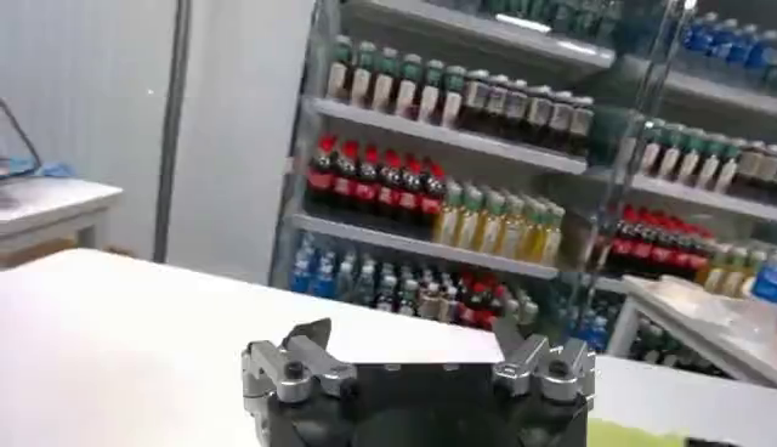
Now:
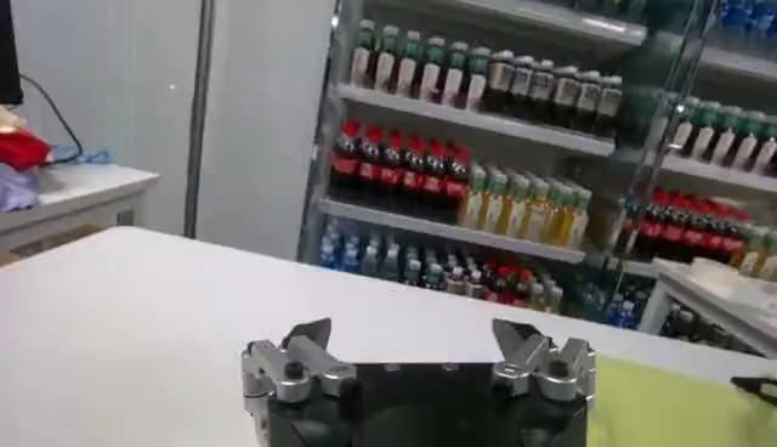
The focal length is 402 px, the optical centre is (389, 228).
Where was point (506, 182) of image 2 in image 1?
[482, 199]
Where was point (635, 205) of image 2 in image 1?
[606, 223]
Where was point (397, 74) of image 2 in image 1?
[373, 90]
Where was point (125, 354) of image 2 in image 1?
[65, 395]
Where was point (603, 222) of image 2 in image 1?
[576, 239]
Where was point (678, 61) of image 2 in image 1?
[645, 84]
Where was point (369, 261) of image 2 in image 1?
[344, 277]
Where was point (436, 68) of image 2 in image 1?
[412, 85]
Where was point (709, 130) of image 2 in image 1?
[675, 151]
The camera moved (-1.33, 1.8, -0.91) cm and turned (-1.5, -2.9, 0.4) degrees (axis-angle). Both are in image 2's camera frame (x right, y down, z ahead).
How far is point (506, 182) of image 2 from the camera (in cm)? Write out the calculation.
Match in image 1: (482, 199)
Lens distortion: small
Corrected for the turn = (482, 199) rotated by (1.5, 2.9, -0.4) degrees = (504, 187)
Disparity in y = 187 - 182 = 5 px, too small to triangulate
Depth by eye ≈ 131.1 cm
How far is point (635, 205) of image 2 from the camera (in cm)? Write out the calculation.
Match in image 1: (606, 223)
Lens distortion: small
Corrected for the turn = (606, 223) rotated by (1.5, 2.9, -0.4) degrees = (633, 211)
Disparity in y = 211 - 205 = 6 px, too small to triangulate
Depth by eye ≈ 117.3 cm
